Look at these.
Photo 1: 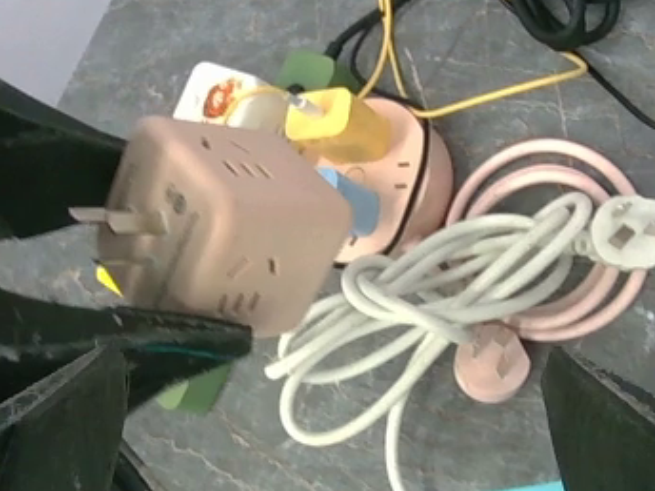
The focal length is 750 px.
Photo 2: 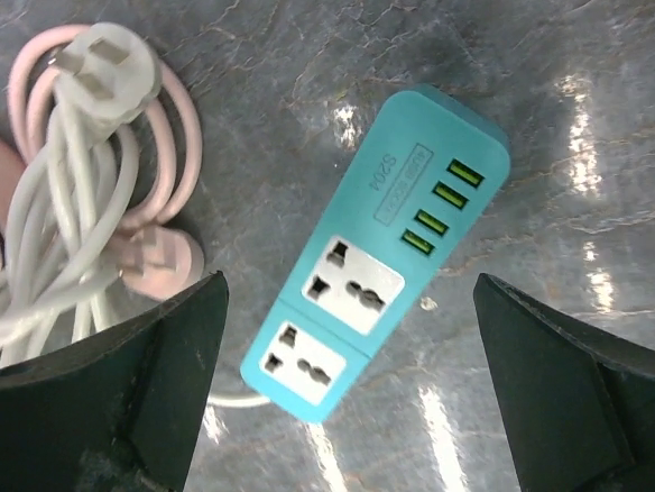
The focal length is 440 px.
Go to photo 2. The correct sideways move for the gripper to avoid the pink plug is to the right.
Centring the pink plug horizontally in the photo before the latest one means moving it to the left.
